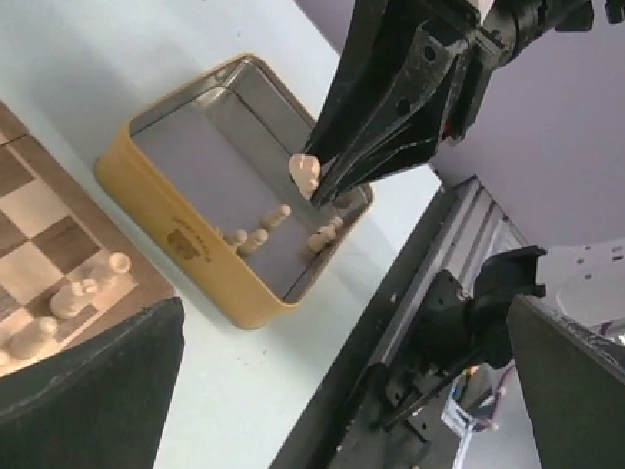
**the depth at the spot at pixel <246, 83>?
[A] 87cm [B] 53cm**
B

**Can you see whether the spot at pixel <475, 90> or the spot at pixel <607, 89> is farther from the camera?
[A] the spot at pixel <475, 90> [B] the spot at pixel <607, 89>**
B

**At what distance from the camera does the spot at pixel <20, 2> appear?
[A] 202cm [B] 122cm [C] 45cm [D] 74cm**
C

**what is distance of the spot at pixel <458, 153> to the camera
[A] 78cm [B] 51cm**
A

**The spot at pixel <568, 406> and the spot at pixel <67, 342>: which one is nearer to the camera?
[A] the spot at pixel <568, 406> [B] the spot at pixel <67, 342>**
A

